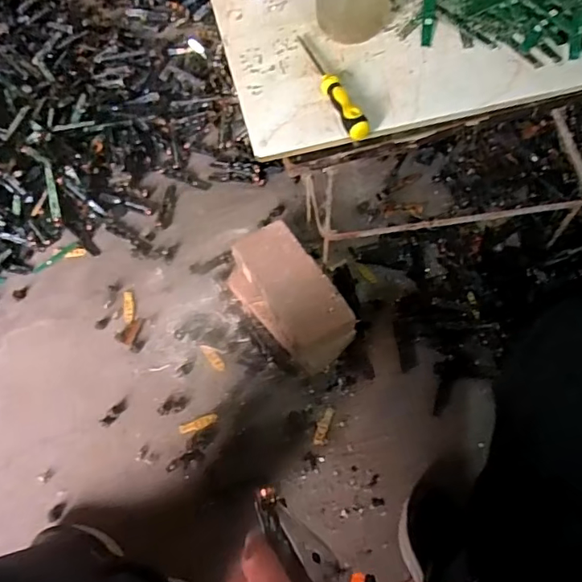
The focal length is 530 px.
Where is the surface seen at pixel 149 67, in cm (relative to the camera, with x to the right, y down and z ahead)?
(-28.8, -45.3, 107.7)

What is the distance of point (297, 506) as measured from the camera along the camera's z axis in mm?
746

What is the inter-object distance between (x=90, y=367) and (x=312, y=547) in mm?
600

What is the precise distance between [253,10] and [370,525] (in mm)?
670

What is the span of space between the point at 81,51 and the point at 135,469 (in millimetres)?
852

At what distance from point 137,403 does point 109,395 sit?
1.83 inches

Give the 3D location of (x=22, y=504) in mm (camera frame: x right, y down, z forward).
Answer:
(-383, 305, 756)

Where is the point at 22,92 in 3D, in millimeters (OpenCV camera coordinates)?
(-525, -388, 1034)

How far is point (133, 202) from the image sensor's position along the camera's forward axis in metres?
0.976

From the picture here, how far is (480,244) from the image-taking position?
0.895 metres

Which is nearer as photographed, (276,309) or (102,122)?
(276,309)

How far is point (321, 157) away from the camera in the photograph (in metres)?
0.507

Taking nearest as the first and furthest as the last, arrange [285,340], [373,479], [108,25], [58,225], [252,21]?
[252,21] → [373,479] → [285,340] → [58,225] → [108,25]

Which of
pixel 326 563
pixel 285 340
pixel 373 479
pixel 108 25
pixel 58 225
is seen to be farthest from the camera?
pixel 108 25

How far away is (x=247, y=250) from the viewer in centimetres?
83.3

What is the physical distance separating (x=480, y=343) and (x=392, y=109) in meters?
0.445

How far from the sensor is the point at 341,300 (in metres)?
0.798

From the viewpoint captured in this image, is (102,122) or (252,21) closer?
(252,21)

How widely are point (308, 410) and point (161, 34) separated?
84.4 centimetres

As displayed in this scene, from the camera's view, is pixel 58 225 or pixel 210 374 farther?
pixel 58 225

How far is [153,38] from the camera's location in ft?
3.668

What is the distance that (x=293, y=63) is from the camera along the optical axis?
21.28 inches

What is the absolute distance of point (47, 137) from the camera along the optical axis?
96.5 cm
